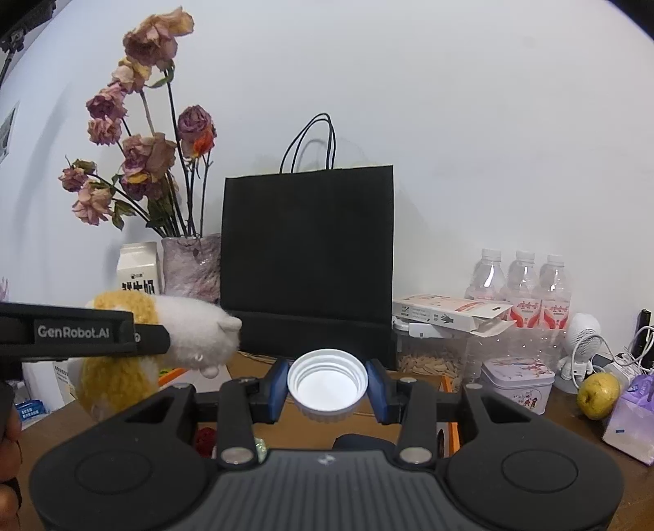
Question: how far is the point at 534,255 from the point at 254,261 in real life
A rough figure will do.
Answer: approx. 43 cm

Question: What's the range from the camera to the point at 245,68? A rough figure will do.
Answer: approx. 47 cm

Question: What's the distance to the point at 166,69 from the camera position? A rough figure will do.
Answer: approx. 25 cm

